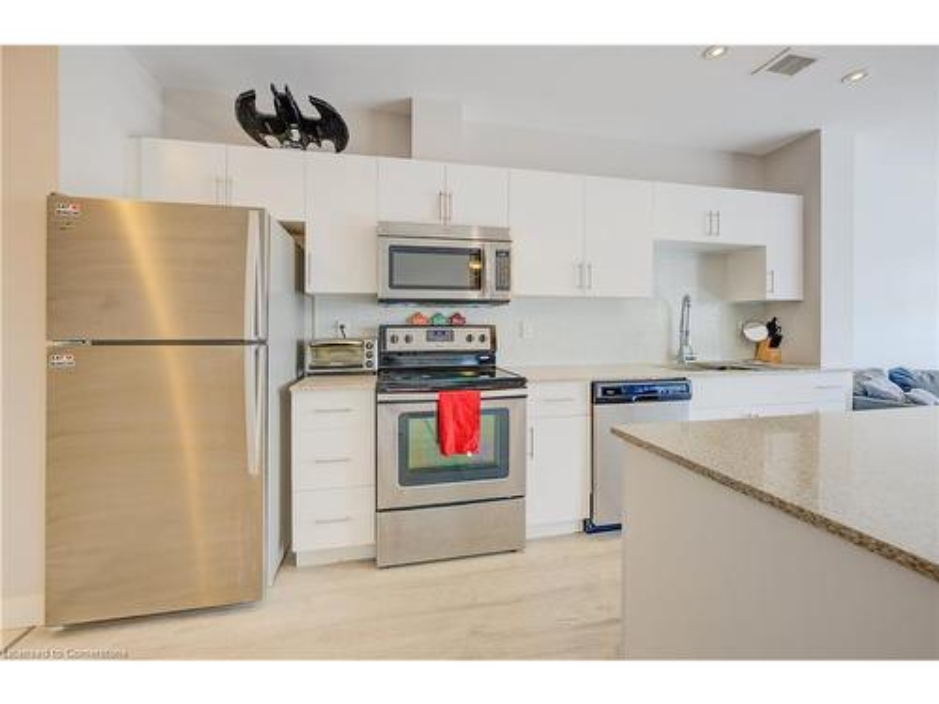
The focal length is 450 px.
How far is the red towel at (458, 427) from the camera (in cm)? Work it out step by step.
Edges: (459, 389), (458, 455)
Actual size ≈ 32.7 cm
Apparent size = √((459 − 458)² + (455 − 389)²) = 66 px
Depth = focal length × actual size ÷ apparent size = 450 × 32.7 ÷ 66 = 223.0 cm
